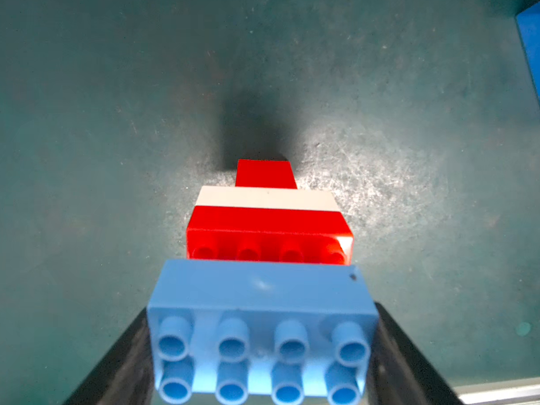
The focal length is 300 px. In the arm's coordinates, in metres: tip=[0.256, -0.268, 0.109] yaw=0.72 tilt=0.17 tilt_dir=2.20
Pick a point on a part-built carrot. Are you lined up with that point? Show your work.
Part-built carrot: pixel (267, 224)
Going straight down, the gripper lands at: (258, 329)
Error right in the picture ≈ 0.003 m
Error up in the picture ≈ 0.028 m
Picture right, in the arm's axes = (cos(yaw), sin(yaw)) = (cos(0.72), sin(0.72)) = (0.752, 0.659)
Picture up, in the arm's axes = (-sin(yaw), cos(yaw)) = (-0.659, 0.752)
Move = error right × picture right + error up × picture up = 0.003 × (0.752, 0.659) + 0.028 × (-0.659, 0.752) = (-0.016, 0.023) m
Target = tip + move = (0.256, -0.268) + (-0.016, 0.023) = (0.240, -0.245) m
Length of the move = √((-0.016)² + 0.023²) = 0.028 m
Lined up (within 0.02 m)? 0.028 ≥ 0.02, so no
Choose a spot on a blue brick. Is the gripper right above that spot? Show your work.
Blue brick: pixel (259, 292)
Going straight down, the gripper lands at: (258, 329)
Error right in the picture ≈ 0.000 m
Error up in the picture ≈ 0.023 m
Picture right, in the arm's axes = (cos(yaw), sin(yaw)) = (cos(0.72), sin(0.72)) = (0.752, 0.659)
Picture up, in the arm's axes = (-sin(yaw), cos(yaw)) = (-0.659, 0.752)
Move = error right × picture right + error up × picture up = 0.000 × (0.752, 0.659) + 0.023 × (-0.659, 0.752) = (-0.015, 0.017) m
Target = tip + move = (0.256, -0.268) + (-0.015, 0.017) = (0.241, -0.251) m
Length of the move = √((-0.015)² + 0.017²) = 0.023 m
Lined up (within 0.02 m)? 0.023 ≥ 0.02, so no
